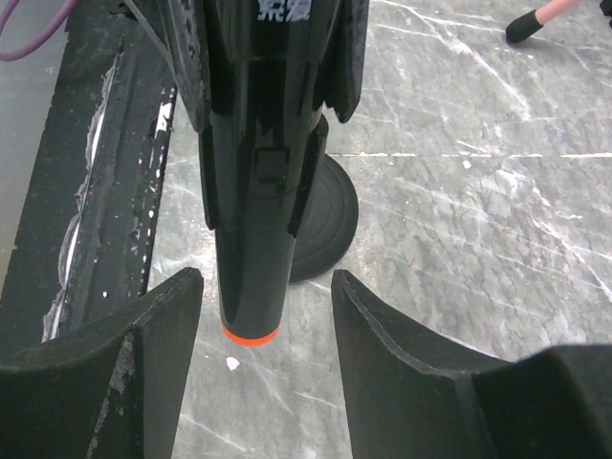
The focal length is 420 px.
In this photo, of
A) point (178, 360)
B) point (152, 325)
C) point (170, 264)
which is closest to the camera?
point (152, 325)

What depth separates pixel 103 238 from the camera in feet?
1.088

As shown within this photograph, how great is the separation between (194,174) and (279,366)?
174 mm

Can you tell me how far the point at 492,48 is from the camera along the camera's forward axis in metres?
0.388

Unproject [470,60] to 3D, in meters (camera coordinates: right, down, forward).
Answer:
(0.149, -0.153, 0.384)

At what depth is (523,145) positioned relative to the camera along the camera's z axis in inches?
13.96

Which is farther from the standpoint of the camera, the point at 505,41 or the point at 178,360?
the point at 505,41

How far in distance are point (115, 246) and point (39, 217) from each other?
2.91 inches

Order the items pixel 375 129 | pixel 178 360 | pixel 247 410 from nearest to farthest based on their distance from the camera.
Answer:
pixel 178 360 < pixel 247 410 < pixel 375 129

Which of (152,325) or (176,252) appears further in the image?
(176,252)

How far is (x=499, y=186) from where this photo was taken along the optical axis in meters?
0.343

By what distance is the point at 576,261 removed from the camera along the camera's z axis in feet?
1.055

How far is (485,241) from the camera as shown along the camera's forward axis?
32.8 cm

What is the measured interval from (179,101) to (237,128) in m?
0.295

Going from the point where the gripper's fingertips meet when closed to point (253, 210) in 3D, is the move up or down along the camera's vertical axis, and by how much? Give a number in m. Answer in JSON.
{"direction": "up", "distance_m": 0.024}

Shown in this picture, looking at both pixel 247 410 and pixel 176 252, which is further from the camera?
pixel 176 252

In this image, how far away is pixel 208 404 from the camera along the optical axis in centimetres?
29.1

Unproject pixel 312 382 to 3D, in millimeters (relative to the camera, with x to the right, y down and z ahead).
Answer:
(4, 109, 295)

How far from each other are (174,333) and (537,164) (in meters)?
0.335

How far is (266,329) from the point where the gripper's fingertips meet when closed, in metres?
0.064

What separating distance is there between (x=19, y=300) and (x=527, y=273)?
1.288 ft

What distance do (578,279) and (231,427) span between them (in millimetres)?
273

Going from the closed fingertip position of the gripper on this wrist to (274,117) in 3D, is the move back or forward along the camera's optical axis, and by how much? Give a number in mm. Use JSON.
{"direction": "back", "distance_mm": 38}

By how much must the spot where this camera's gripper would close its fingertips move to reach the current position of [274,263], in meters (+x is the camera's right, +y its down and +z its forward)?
(0.003, -0.005, 0.015)

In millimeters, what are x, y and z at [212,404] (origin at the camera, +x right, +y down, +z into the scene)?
(-67, 125, 291)

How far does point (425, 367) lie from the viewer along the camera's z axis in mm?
64

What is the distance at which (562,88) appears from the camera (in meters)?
0.372
